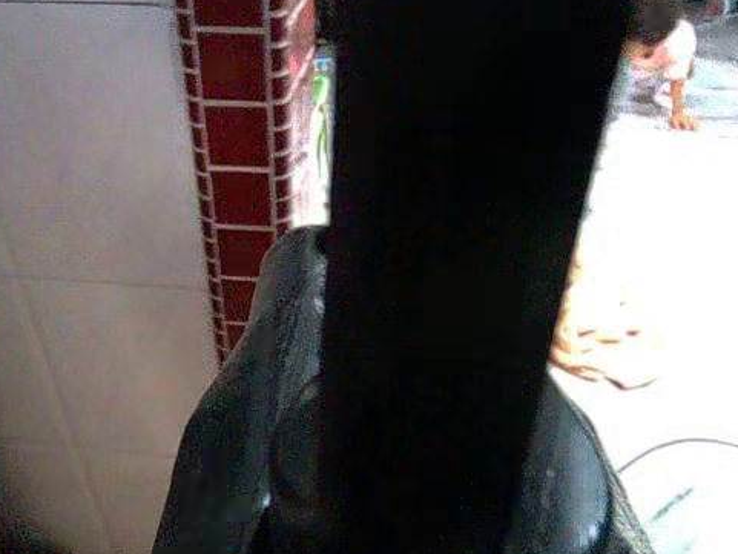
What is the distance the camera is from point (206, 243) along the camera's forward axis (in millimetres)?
494

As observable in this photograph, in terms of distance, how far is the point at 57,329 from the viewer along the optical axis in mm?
569

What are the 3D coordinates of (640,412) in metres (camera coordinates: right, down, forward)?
(0.453, 0.225, 1.093)

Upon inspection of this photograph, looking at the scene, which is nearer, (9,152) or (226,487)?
(226,487)

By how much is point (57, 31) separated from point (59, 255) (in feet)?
0.639

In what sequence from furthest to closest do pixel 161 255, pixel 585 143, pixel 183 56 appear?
pixel 161 255
pixel 183 56
pixel 585 143

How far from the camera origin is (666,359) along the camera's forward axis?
3.899 ft

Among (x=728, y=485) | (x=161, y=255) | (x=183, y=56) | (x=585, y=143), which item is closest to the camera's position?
(x=585, y=143)

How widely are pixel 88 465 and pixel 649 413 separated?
0.877 m

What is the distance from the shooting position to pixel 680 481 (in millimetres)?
995

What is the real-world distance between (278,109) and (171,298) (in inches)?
8.00

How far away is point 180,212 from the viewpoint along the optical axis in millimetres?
480

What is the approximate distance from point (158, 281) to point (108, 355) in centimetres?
11.5

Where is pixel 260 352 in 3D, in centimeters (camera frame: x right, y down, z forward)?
(-1.3, 0.9, 7.2)

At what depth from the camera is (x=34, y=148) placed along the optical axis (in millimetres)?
456

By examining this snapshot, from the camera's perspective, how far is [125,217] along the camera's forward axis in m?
0.487

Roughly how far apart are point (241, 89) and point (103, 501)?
1.833 feet

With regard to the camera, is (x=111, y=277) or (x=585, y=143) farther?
(x=111, y=277)

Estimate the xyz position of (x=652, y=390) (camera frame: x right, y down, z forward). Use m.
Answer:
(0.490, 0.196, 1.130)

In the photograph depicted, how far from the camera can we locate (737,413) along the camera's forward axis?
43.27 inches

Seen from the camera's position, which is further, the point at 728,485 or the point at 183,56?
the point at 728,485

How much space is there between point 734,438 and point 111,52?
108.1 cm

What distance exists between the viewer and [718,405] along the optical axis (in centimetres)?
110.9
